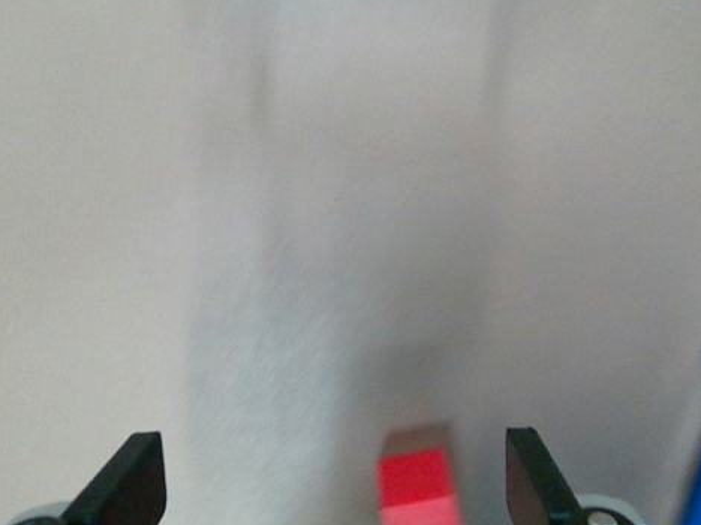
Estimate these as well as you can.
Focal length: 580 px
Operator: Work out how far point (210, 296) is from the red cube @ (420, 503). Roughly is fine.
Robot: Measured in 3D, the distance from point (210, 296) to the red cube @ (420, 503) is 13 centimetres.
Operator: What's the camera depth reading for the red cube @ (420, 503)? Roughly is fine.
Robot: The red cube @ (420, 503) has a depth from the camera of 27 centimetres.
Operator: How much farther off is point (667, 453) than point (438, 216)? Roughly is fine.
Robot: Depth-wise, point (667, 453) exceeds point (438, 216) by 5 centimetres.
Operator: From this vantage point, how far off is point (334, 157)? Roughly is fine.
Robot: The distance from the camera to point (334, 157) comes out to 24 centimetres.
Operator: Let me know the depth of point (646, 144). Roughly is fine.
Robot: The scene depth at point (646, 144) is 24 centimetres.
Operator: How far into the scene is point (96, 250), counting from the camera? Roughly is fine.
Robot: From the viewpoint of this photo, point (96, 250) is 26 centimetres away.
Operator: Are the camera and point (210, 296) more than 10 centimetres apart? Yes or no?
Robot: yes
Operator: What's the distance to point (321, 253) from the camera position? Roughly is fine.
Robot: The depth of point (321, 253) is 26 centimetres.
